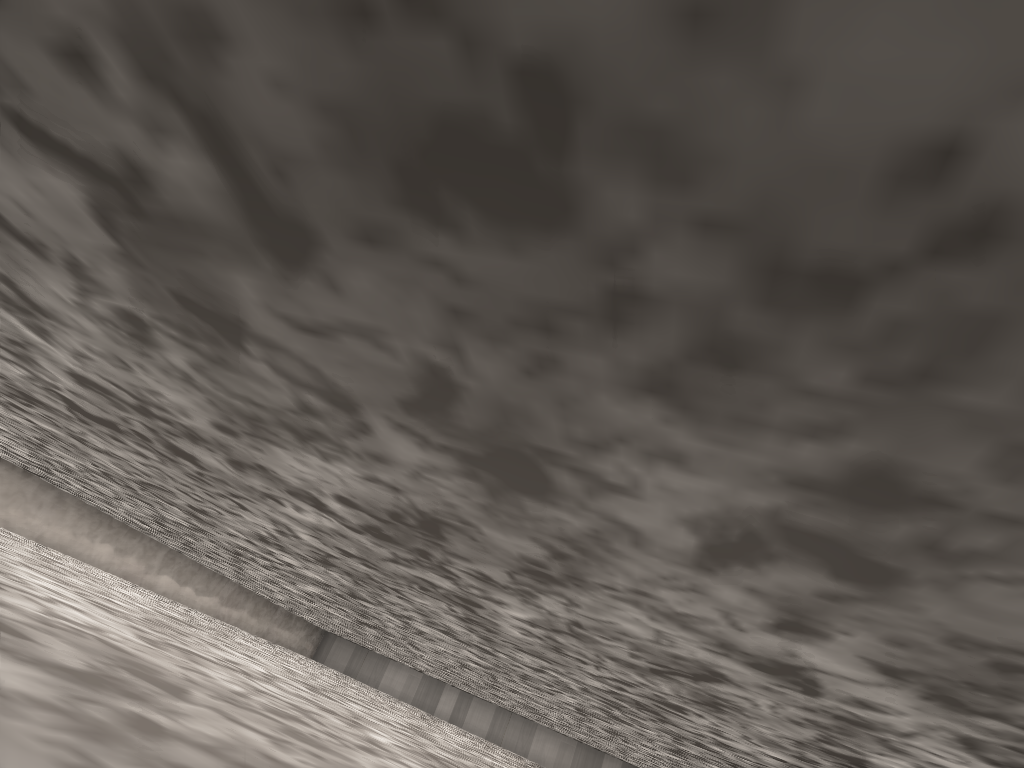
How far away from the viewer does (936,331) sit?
98 millimetres

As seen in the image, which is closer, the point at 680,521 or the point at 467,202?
the point at 467,202

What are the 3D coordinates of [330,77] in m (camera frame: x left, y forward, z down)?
(0.031, 0.102, -0.052)

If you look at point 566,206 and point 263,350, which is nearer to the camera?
point 566,206

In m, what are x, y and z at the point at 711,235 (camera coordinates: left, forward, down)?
(-0.033, 0.099, -0.025)

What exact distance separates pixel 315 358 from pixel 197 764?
11.6cm

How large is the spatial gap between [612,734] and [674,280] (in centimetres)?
124.5

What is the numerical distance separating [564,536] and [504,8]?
0.214 meters

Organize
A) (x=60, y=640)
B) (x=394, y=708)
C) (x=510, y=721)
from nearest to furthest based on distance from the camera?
1. (x=60, y=640)
2. (x=394, y=708)
3. (x=510, y=721)

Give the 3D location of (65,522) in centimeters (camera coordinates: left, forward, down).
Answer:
(98.2, 131.9, 30.5)

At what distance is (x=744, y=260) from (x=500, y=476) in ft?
0.478

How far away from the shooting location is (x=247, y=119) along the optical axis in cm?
11.8

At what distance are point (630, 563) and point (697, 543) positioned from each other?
0.172ft

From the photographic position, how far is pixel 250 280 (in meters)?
0.173

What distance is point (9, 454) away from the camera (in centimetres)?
103.4

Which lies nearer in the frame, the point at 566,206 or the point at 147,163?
the point at 566,206

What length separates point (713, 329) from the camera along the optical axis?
11.8cm

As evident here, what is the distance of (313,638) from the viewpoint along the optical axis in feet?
7.607

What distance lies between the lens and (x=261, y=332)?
201 millimetres

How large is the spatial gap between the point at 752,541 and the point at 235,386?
21.3cm

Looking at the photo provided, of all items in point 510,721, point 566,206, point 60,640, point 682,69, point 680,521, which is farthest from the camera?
point 510,721

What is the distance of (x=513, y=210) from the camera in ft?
0.365

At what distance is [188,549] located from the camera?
1352 millimetres
